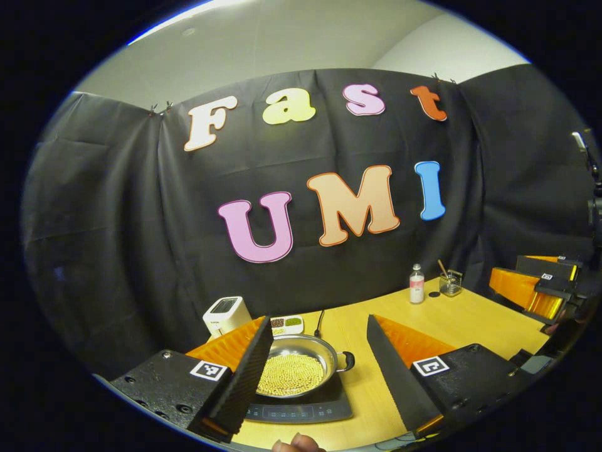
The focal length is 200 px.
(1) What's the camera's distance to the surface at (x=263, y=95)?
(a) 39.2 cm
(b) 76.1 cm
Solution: b
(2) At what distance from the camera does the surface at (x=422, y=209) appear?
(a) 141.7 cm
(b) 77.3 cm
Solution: b
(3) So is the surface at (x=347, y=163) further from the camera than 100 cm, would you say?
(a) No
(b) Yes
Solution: a
